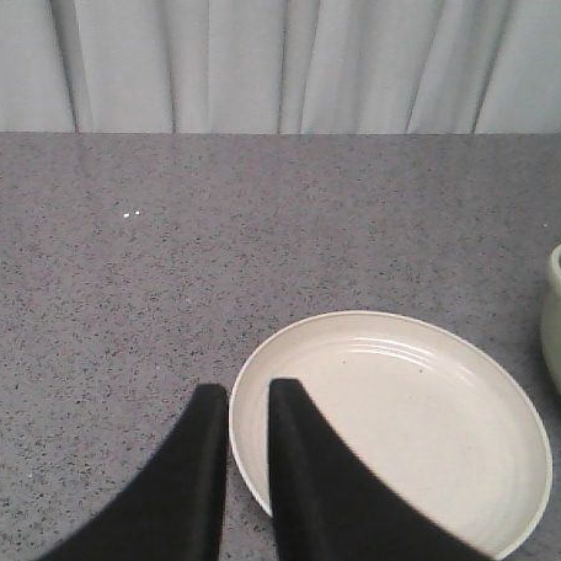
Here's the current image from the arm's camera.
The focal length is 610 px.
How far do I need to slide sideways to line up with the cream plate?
13 centimetres to the right
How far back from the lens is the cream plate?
41 centimetres
